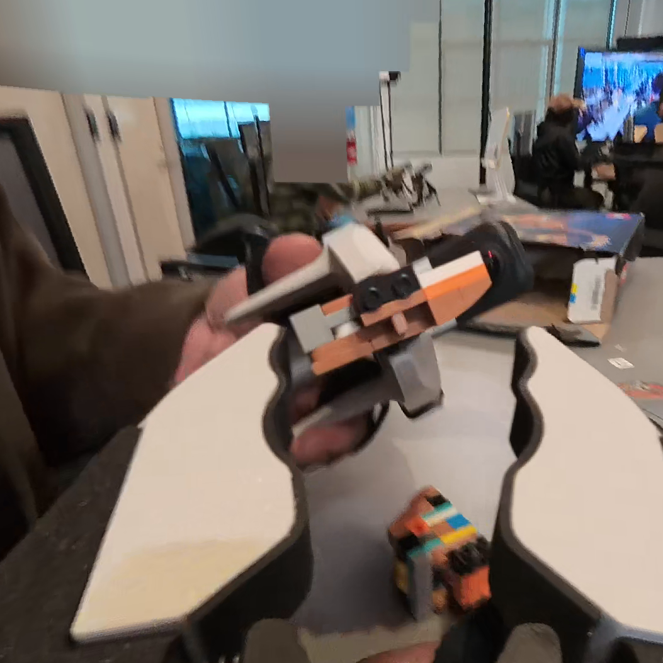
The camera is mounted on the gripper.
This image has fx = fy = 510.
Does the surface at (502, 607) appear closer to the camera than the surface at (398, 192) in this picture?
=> yes
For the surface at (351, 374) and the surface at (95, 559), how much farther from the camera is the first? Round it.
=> 14 centimeters
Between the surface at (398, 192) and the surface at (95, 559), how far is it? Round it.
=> 228 centimeters
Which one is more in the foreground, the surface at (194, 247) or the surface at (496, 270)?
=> the surface at (496, 270)
